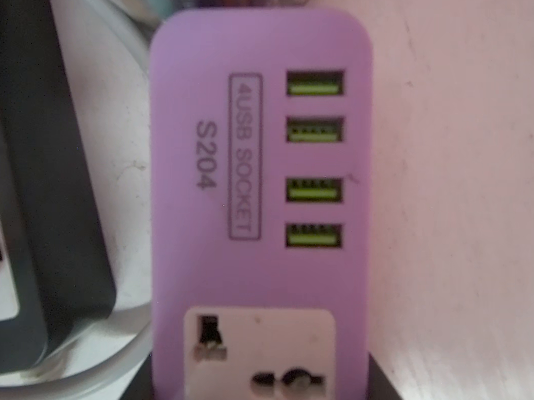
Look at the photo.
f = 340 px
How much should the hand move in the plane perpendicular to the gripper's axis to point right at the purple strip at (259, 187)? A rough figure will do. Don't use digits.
Right: zero millimetres, up: fifty-five millimetres.
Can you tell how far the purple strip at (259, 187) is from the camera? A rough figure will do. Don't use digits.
Sixty-eight millimetres.
